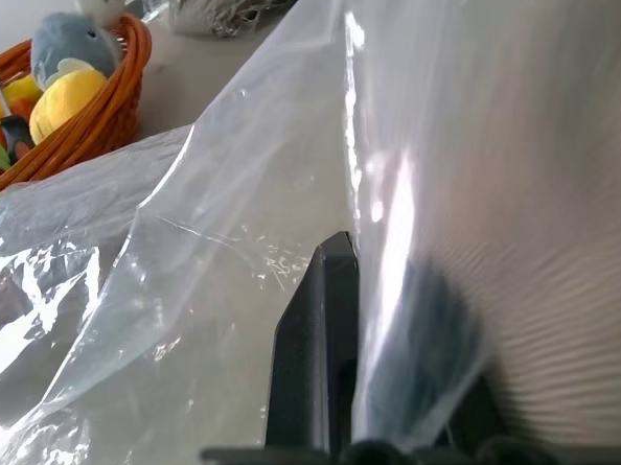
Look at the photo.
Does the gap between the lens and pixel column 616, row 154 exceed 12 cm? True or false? false
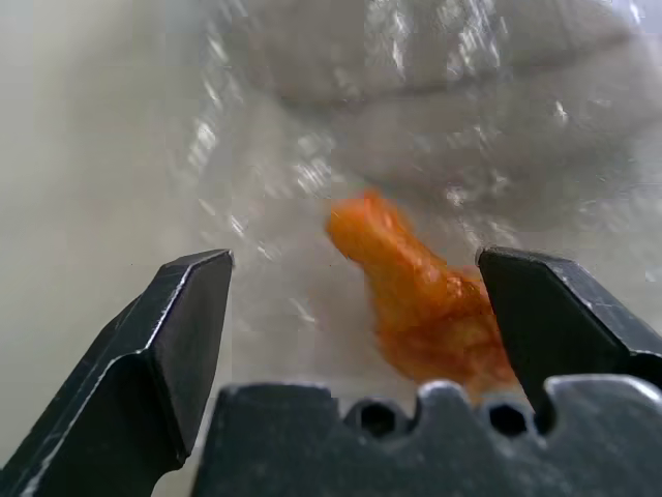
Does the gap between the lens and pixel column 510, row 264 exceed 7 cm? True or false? true
